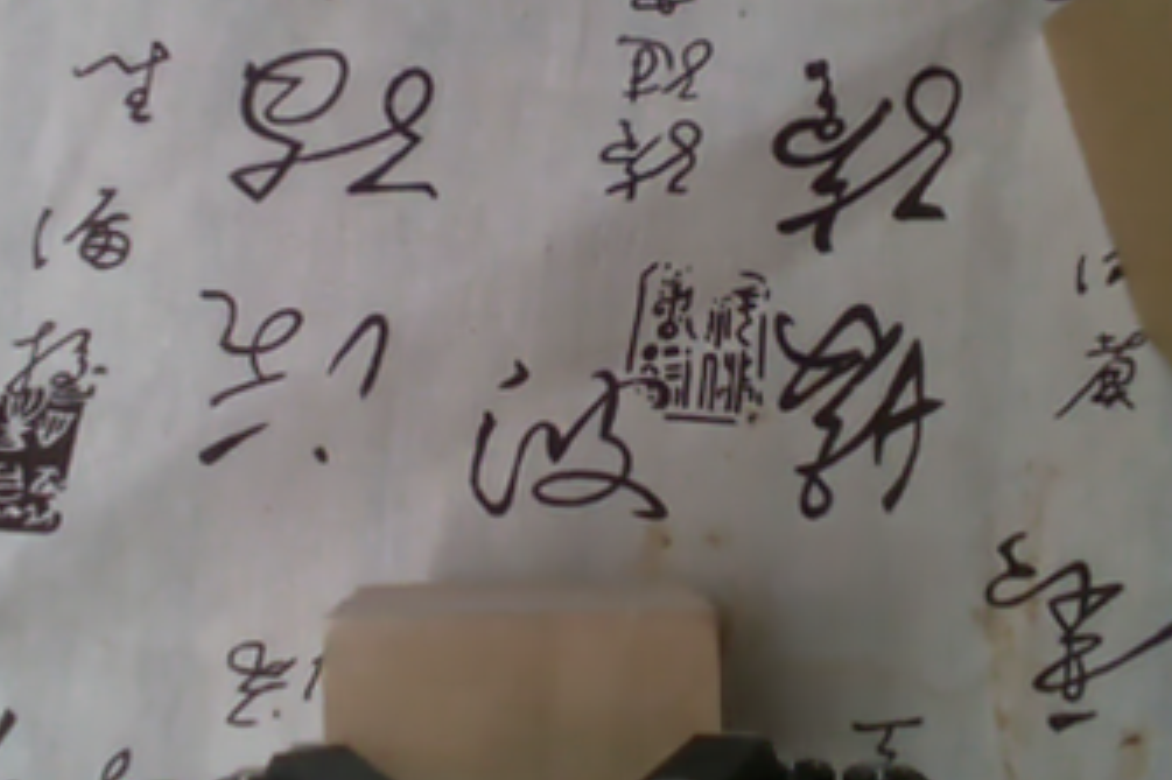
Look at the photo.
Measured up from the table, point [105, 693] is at 0.00 m.
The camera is 0.31 m above the table.
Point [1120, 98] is 0.02 m above the table.
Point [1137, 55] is 0.03 m above the table.
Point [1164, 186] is 0.03 m above the table.
